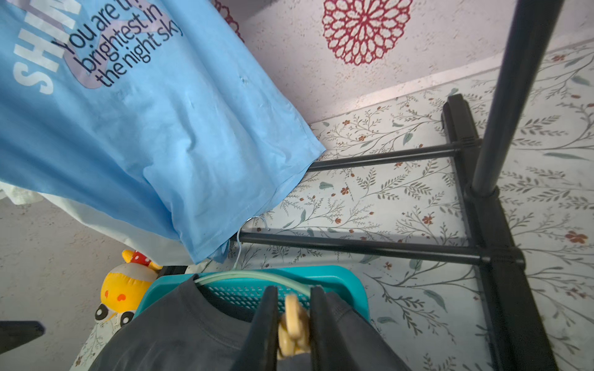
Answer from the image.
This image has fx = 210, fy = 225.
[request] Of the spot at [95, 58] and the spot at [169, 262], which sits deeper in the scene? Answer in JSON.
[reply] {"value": "spot at [169, 262]"}
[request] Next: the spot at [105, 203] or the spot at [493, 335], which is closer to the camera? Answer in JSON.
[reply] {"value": "spot at [493, 335]"}
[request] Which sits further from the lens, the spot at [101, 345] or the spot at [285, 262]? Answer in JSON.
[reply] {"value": "spot at [101, 345]"}
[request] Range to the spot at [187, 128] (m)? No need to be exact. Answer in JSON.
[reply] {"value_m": 0.34}
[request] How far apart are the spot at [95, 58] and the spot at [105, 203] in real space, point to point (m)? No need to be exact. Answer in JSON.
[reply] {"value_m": 0.18}
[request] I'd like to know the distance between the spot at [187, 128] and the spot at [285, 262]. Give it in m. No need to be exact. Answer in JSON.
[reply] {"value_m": 0.27}
